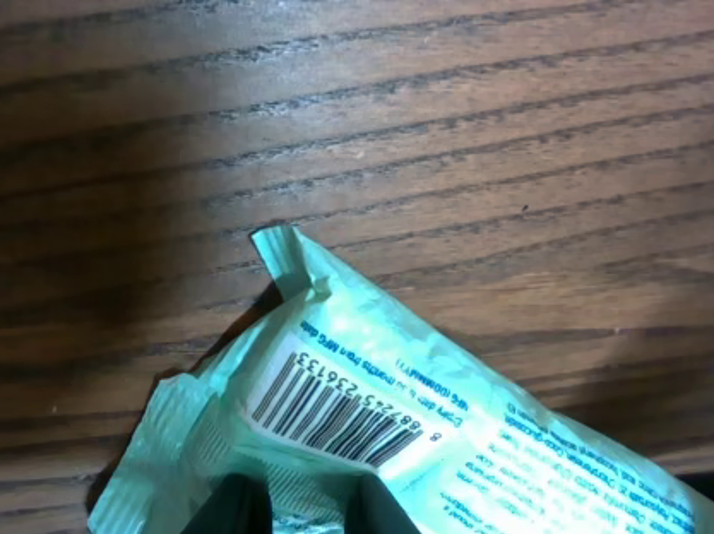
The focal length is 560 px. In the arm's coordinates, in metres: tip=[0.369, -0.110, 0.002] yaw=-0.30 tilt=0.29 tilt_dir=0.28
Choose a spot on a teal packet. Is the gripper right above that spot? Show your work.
Teal packet: pixel (341, 394)
Spot straight below the gripper: (285, 506)
Offset right in the picture ≈ 0.009 m
Offset up in the picture ≈ 0.022 m
Picture right, in the arm's axes = (cos(yaw), sin(yaw)) = (cos(-0.30), sin(-0.30)) = (0.955, -0.296)
Picture up, in the arm's axes = (-sin(yaw), cos(yaw)) = (0.296, 0.955)
Move = offset right × picture right + offset up × picture up = 0.009 × (0.955, -0.296) + 0.022 × (0.296, 0.955) = (0.015, 0.018) m
Goal = tip + move = (0.369, -0.110) + (0.015, 0.018) = (0.384, -0.092) m
Distance to move = √(0.015² + 0.018²) = 0.023 m
Lined up (within 0.02 m)? 0.023 ≥ 0.02, so no
